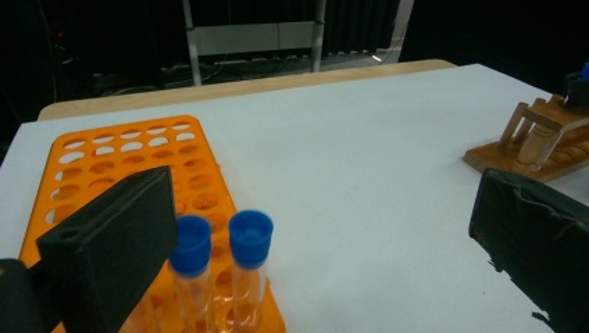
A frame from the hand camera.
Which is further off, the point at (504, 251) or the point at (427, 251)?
The point at (427, 251)
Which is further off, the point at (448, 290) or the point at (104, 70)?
The point at (104, 70)
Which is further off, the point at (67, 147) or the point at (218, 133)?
The point at (218, 133)
